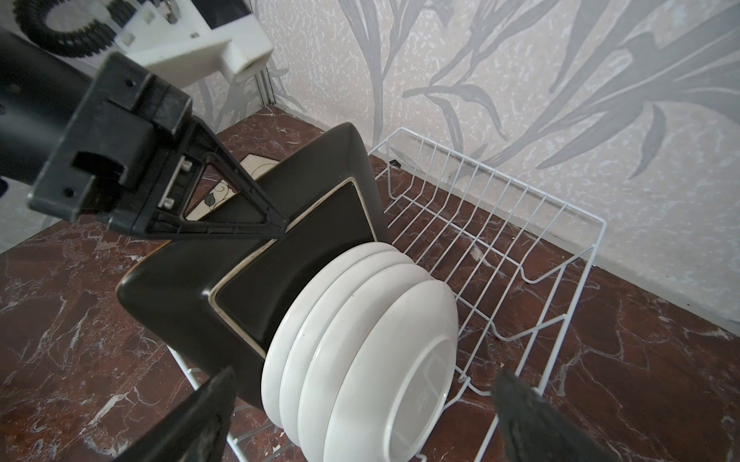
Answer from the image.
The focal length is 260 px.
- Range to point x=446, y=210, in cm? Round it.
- Roughly 51 centimeters.
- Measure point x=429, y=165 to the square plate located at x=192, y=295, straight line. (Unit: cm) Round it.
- I'd say 52 centimeters.
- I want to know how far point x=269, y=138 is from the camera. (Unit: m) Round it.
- Roughly 0.66 meters from the viewpoint.
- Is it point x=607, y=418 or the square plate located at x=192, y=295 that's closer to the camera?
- The square plate located at x=192, y=295 is closest.
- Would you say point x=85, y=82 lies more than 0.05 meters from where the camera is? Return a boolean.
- True
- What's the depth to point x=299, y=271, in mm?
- The camera is 218 millimeters from point x=299, y=271.
